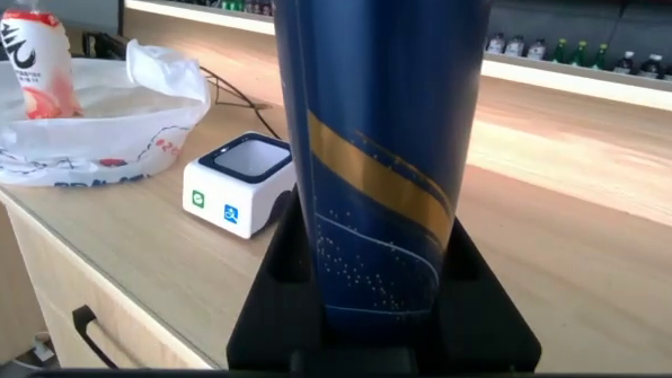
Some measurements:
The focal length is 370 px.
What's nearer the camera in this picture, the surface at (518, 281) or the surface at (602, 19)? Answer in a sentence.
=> The closer one is the surface at (518, 281).
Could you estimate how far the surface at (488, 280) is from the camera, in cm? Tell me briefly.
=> 7.9 cm or so.
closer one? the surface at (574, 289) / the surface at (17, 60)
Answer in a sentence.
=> It looks like the surface at (574, 289) is nearer.
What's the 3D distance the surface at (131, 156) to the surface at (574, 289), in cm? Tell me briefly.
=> Roughly 46.5 cm in a straight line.
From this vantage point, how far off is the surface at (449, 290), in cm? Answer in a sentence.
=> I'd say 7.6 cm.
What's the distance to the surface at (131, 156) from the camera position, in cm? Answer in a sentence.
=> The camera is 40.9 cm from the surface at (131, 156).
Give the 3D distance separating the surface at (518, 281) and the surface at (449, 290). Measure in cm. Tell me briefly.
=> Around 29.2 cm.
